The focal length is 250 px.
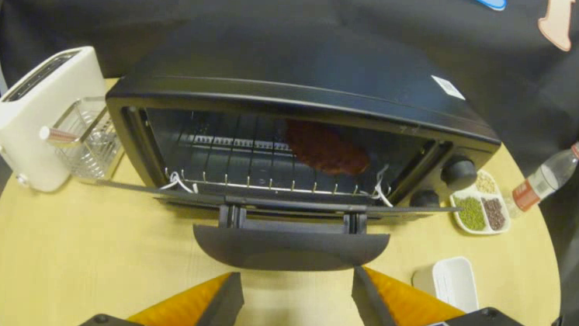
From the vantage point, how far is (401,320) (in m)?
0.077

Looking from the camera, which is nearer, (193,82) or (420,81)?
(193,82)

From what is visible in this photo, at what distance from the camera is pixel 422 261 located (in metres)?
0.270

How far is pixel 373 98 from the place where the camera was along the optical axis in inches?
6.76

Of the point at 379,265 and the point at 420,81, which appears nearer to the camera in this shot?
the point at 420,81

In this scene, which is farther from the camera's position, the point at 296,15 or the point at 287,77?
the point at 296,15

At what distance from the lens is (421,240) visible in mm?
293

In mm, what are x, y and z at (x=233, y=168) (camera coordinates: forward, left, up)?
(302, 70, -7)

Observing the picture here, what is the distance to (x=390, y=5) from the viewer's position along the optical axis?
0.338 metres

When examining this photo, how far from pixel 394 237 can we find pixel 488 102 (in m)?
0.540

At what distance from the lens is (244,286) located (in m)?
0.230

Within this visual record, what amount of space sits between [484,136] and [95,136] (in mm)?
440

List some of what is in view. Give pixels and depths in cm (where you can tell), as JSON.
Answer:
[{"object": "bottle", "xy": [543, 179]}, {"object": "white toaster", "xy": [38, 113]}, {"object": "white tray", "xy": [452, 280], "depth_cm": 24.2}, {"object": "black electric oven", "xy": [306, 67], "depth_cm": 19.1}, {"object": "wire basket", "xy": [88, 141]}, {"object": "wooden table", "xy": [65, 268]}]

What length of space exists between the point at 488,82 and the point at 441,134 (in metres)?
0.512

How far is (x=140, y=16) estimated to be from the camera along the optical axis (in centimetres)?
34.9

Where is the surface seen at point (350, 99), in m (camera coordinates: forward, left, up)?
(0.165, -0.043, 0.050)

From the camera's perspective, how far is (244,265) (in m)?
0.132

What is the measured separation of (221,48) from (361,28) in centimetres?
32.0
